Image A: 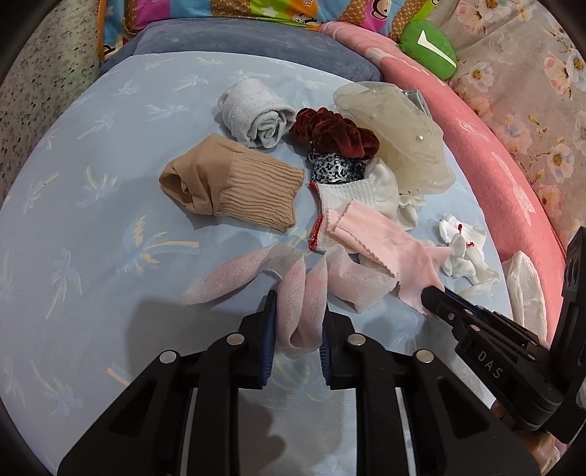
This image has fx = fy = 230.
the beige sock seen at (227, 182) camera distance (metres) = 0.12
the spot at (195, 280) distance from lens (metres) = 0.12
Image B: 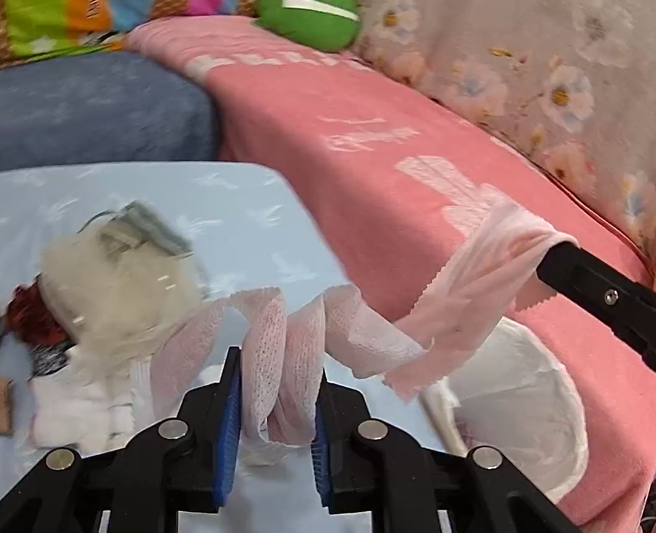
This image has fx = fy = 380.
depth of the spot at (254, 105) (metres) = 0.64
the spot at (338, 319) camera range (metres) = 0.13
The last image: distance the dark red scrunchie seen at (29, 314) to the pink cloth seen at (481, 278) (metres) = 0.29
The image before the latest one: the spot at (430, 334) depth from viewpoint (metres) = 0.15
